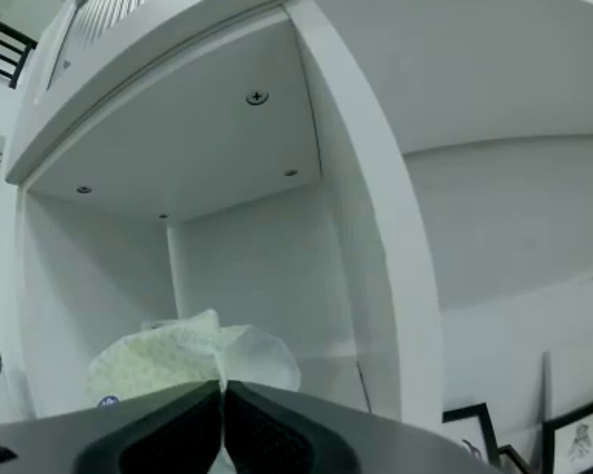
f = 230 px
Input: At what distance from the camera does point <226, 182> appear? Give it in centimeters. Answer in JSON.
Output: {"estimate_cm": 26.1}
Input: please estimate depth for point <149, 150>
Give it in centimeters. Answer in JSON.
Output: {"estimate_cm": 16.3}
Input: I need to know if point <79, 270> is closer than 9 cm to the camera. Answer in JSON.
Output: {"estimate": false}
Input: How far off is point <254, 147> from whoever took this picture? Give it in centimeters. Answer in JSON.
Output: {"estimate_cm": 20.8}
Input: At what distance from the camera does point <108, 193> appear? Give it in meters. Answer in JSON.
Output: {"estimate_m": 0.194}
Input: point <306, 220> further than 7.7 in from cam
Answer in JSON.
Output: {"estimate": true}
